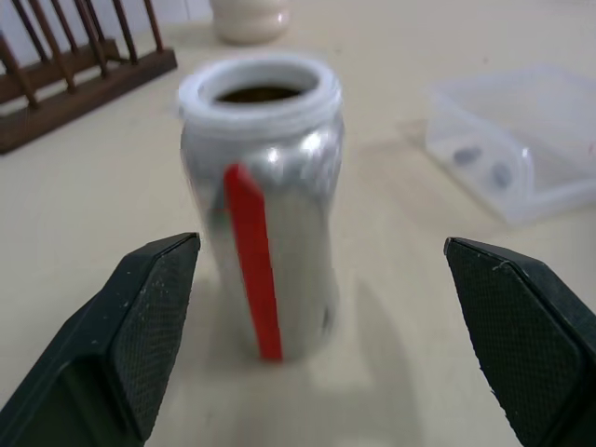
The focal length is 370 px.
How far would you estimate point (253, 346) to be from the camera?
14.8 cm

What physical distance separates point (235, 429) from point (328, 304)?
0.058m

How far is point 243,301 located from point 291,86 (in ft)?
0.237

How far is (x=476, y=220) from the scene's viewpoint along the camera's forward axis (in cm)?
19.8

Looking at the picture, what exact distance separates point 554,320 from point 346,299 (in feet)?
0.346

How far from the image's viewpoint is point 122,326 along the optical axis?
61mm

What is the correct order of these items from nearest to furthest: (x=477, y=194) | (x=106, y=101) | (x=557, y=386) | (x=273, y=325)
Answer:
(x=557, y=386) → (x=273, y=325) → (x=477, y=194) → (x=106, y=101)

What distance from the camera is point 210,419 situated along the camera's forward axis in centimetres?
12.8

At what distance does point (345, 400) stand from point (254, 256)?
0.066 meters

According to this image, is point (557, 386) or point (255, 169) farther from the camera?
point (255, 169)

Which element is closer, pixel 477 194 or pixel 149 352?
pixel 149 352

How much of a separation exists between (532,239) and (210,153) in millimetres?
170

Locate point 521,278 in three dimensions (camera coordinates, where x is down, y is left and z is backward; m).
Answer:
(0.011, -0.044, -0.071)

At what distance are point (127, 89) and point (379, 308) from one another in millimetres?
336

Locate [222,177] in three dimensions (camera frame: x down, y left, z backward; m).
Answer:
(-0.012, 0.020, -0.096)

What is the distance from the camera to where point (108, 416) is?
2.44 inches

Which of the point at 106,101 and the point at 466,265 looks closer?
the point at 466,265

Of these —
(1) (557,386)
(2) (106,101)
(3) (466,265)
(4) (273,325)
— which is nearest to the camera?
(1) (557,386)

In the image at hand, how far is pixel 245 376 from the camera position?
14.0 centimetres

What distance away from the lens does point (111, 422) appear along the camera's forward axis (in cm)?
6.2

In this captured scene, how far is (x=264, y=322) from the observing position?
5.24 inches

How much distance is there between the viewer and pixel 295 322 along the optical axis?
137 millimetres

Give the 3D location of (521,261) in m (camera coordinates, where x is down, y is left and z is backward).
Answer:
(0.008, -0.046, -0.075)
